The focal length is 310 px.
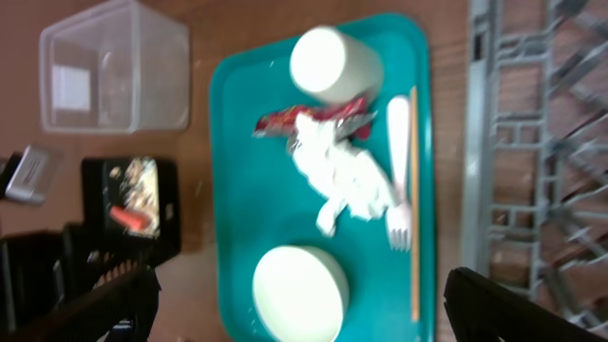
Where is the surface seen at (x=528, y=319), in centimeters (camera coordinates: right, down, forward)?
(4.6, 3.1, 6.2)

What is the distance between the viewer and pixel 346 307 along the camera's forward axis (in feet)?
1.104

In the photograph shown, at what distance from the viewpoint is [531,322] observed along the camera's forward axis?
0.062 meters

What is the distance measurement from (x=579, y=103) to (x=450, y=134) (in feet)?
0.319

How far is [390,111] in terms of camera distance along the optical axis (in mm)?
320

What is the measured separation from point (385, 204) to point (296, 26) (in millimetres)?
246

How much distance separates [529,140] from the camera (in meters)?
0.262

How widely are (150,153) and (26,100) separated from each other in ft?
1.294

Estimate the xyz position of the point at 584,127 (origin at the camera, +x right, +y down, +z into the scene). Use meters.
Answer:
(0.226, -0.033, 0.244)

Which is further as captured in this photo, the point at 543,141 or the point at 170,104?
the point at 170,104

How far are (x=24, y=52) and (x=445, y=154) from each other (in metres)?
0.899

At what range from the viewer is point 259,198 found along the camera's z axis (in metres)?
0.428

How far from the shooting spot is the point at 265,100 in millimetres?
416

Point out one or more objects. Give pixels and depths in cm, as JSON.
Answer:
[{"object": "tub", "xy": [113, 66], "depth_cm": 60.6}]

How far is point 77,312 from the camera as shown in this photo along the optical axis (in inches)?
2.49

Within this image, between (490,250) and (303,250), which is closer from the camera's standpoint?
(490,250)

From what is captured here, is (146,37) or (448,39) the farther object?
(146,37)

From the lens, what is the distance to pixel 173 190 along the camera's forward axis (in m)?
0.515
